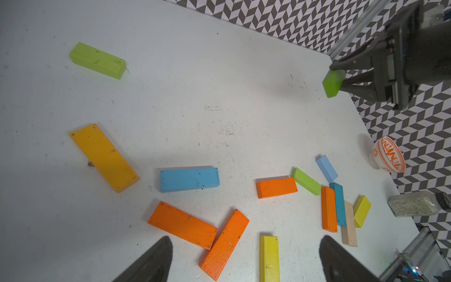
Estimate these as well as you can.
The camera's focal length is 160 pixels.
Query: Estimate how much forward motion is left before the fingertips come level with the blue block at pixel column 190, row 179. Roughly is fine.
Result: 14 cm
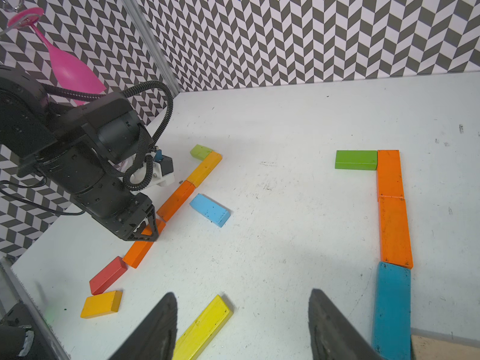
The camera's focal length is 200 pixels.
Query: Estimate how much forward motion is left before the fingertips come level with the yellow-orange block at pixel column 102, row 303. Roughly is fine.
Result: 14 cm
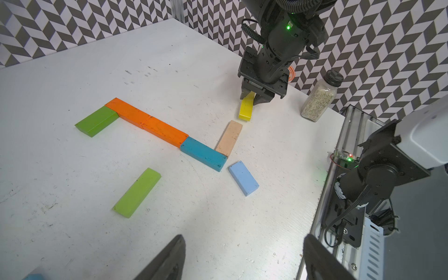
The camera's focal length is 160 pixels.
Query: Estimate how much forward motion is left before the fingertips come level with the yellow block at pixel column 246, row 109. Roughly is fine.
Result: 32 cm
